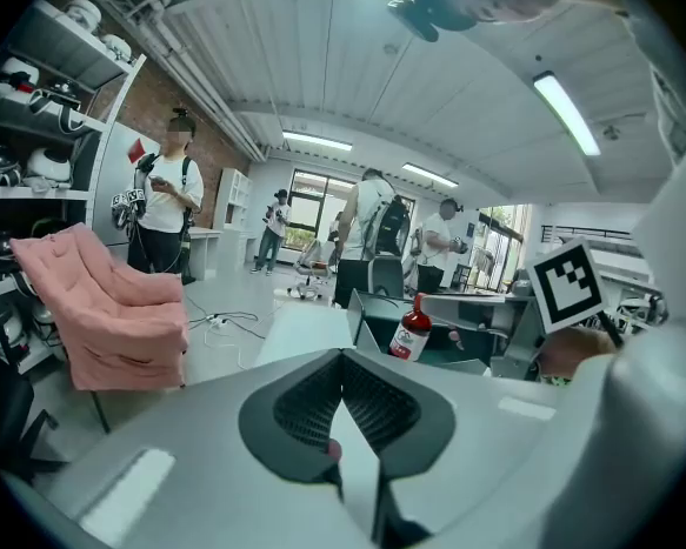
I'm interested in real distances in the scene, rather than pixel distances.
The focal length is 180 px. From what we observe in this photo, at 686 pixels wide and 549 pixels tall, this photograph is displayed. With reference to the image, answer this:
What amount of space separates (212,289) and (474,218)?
655.6 cm

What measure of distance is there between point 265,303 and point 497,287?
6.729 metres

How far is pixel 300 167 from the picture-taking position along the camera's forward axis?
163.51 inches

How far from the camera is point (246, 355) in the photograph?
4.138 ft

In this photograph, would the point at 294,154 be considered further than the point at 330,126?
Yes

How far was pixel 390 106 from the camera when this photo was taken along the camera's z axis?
1.795m

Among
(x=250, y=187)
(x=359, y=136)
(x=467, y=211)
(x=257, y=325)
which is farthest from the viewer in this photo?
(x=467, y=211)

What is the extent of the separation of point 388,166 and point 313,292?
3.376m

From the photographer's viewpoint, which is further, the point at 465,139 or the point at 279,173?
the point at 279,173

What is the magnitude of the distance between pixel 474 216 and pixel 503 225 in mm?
1112

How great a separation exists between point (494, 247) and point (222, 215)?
7315mm

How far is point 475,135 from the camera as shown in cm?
176.2

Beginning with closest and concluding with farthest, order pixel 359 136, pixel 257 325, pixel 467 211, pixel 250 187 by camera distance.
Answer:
pixel 257 325 < pixel 359 136 < pixel 250 187 < pixel 467 211

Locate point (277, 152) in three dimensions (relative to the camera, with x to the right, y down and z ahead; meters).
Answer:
(-1.695, -3.122, 3.818)

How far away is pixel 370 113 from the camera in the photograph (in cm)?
203.8

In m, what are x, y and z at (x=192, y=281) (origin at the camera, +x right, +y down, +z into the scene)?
(-2.140, 0.120, 2.086)

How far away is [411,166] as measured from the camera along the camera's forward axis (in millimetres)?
2753

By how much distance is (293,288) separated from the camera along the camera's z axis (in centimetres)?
296.5

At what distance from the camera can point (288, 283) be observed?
3.139 metres

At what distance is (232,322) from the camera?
159.8cm

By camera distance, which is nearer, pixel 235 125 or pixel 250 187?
pixel 235 125

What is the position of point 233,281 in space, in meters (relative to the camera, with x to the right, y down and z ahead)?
(-1.746, 0.125, 2.580)

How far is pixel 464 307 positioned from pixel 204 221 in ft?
12.403
